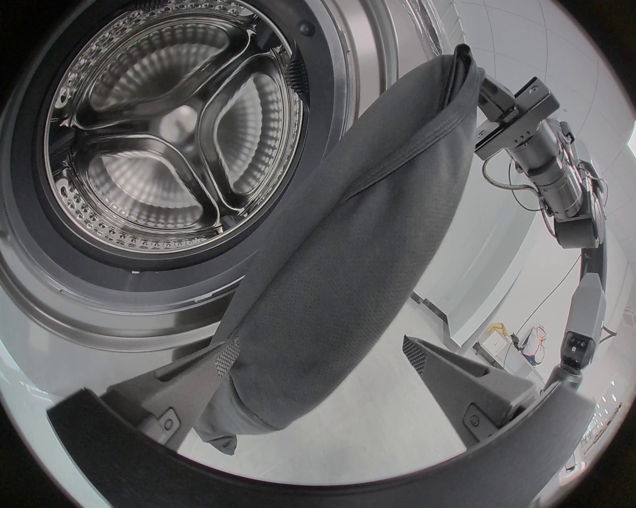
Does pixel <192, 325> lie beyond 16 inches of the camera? No.
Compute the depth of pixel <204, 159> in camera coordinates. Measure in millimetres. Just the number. 298
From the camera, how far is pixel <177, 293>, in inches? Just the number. 5.6
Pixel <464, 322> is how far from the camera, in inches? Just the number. 46.7
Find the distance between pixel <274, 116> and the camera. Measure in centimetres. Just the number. 34.4
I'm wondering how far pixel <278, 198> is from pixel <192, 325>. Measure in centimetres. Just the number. 18.9
